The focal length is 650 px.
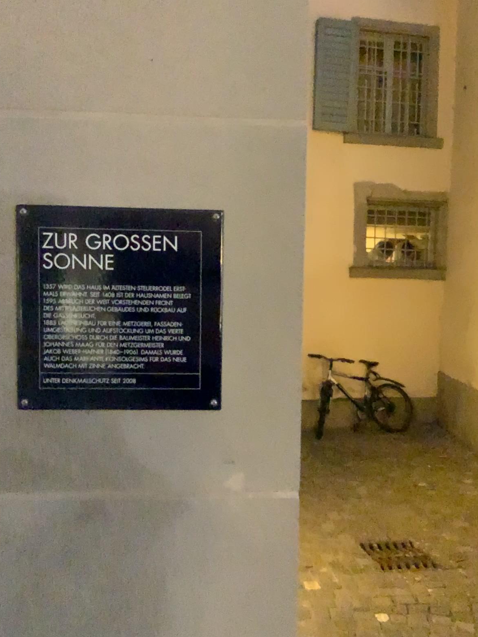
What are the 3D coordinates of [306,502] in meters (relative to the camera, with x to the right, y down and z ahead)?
(0.51, 1.40, 4.92)

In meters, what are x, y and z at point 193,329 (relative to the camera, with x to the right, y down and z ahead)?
(-0.06, 0.01, 0.90)

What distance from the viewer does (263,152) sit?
900mm

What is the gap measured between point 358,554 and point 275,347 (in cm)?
334

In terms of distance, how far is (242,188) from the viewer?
2.95ft

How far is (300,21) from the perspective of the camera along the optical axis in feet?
2.88

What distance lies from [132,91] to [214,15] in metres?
0.15

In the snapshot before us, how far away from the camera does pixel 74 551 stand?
92cm

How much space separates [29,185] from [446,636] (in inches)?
111

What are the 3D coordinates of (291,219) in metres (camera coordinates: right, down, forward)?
(0.07, -0.14, 0.90)

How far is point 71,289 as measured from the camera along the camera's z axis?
90cm

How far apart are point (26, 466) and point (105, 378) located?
167 mm

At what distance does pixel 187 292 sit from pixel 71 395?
0.22 meters

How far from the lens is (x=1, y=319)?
905mm

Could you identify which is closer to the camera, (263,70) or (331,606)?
(263,70)

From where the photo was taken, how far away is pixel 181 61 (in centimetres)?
89

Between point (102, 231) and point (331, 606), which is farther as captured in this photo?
point (331, 606)

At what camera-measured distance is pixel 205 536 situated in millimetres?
921

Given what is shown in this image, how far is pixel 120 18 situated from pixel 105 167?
200 mm

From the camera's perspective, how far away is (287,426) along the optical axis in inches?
35.4
